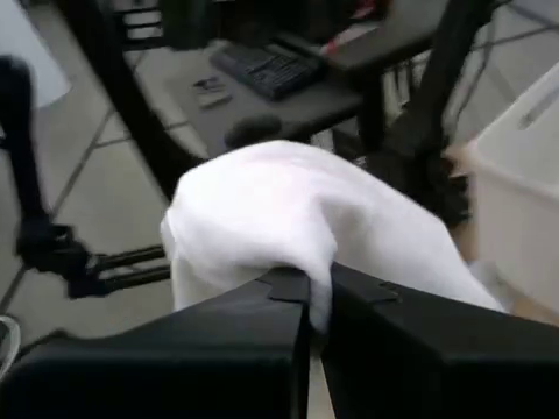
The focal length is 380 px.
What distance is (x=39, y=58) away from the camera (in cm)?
379.4

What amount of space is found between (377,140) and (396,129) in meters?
0.437

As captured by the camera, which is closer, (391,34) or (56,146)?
(391,34)

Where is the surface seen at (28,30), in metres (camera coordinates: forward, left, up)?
(3.673, 2.472, 1.760)

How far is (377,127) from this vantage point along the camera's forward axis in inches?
37.12

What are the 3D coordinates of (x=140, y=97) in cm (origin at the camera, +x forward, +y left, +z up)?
(45.2, 16.7, 13.5)

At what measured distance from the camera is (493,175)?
1.260ft

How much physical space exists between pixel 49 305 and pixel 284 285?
221.5 cm

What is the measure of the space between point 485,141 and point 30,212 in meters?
0.655

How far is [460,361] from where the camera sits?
42mm

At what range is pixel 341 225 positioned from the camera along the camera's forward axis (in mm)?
132

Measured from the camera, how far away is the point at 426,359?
4.9 centimetres

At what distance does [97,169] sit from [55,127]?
1.256 metres

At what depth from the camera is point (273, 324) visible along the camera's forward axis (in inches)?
2.12

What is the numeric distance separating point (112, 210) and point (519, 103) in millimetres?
2398

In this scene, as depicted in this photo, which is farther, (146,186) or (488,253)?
(146,186)

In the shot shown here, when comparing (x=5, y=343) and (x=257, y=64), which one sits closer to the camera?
(x=257, y=64)

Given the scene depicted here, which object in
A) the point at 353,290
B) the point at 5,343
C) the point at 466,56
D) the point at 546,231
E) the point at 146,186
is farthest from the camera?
the point at 146,186

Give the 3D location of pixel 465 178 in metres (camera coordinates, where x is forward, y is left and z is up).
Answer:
(0.612, -0.298, 0.049)

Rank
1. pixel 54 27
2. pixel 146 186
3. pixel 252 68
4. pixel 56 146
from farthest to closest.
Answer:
pixel 54 27 → pixel 56 146 → pixel 146 186 → pixel 252 68

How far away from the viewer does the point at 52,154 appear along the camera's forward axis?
10.574ft

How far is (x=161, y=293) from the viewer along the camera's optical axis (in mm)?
1793

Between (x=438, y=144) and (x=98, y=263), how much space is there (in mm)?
604
